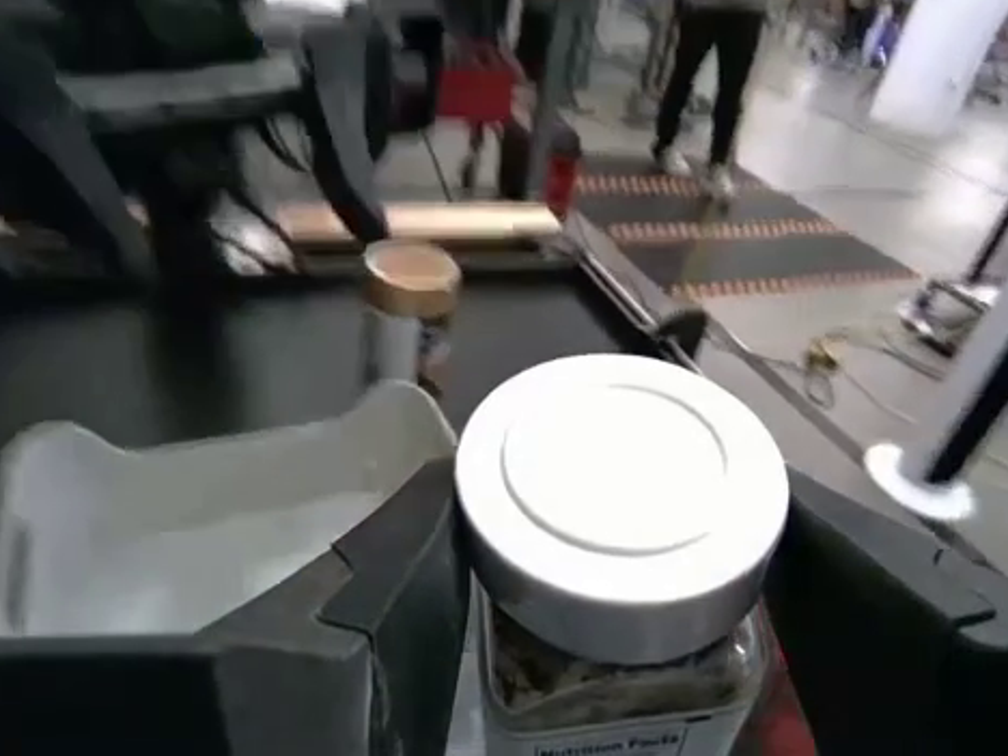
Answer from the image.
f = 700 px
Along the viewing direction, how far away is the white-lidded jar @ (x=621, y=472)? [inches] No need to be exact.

~4in

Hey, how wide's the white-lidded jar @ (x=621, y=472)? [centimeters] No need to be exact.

~4cm

